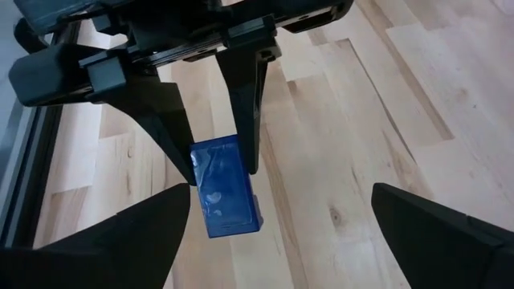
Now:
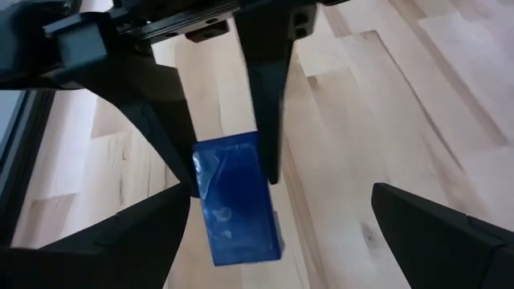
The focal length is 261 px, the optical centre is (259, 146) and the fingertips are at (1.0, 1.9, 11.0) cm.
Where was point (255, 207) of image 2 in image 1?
[238, 192]
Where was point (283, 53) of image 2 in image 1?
[254, 77]
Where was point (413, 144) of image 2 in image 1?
[375, 140]
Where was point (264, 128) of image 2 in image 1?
[242, 133]
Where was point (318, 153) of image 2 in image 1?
[295, 147]
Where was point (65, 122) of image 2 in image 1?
[75, 125]
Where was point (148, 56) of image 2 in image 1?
[155, 76]
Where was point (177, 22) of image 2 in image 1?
[176, 52]
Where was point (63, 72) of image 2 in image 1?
[94, 95]
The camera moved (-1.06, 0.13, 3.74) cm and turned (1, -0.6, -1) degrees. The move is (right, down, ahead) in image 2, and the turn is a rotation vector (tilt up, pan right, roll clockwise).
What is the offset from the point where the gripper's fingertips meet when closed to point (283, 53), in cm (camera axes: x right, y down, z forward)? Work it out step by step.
Same point in image 1: (254, 77)
Lens distortion: small
With the camera's turn undone = (254, 77) rotated by (-1, 0.6, 1) degrees = (258, 82)
Shift in y = 82 - 53 = 29 px
Pixels from centre = 82 - 146 = -64 px
Depth = (focal length * move down - pixels from centre * move ahead) / shift = (261 * 0.13 - (-64) * 3.74) / 29 = (33.93 - (-239.36)) / 29 = 273.29 / 29 = 9.4 cm
Right of the camera = (x - centre x) * depth / focal length = (283 - 259) * 9.4 / 261 = 0.9 cm
Down from the camera = (y - centre y) * depth / focal length = (53 - 146) * 9.4 / 261 = -3.3 cm
Offset = (right, down, depth) - fingertips = (0.9, -3.3, 9.4) - (1.0, 1.9, 11.0) = (-0.1, -5.2, -1.6) cm
Would the fingertips close on that exact spot? no
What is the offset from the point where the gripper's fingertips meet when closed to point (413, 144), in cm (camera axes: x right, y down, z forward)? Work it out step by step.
Same point in image 1: (375, 140)
Lens distortion: small
With the camera's turn undone = (375, 140) rotated by (-1, 0.6, 1) degrees = (378, 147)
Shift in x = 378 - 413 = -35 px
Pixels from centre = 378 - 259 = 119 px
Depth = (focal length * move right - pixels from centre * move ahead) / shift = (261 * (-1.06) - 119 * 3.74) / (-35) = (-276.66 - 445.06) / (-35) = -721.72 / (-35) = 20.6 cm
Right of the camera ~ 12.3 cm
Down from the camera ~ -0.2 cm
Offset = (right, down, depth) - fingertips = (12.3, -0.2, 20.6) - (1.0, 1.9, 11.0) = (11.3, -2.1, 9.6) cm
Would the fingertips close on that exact spot? no
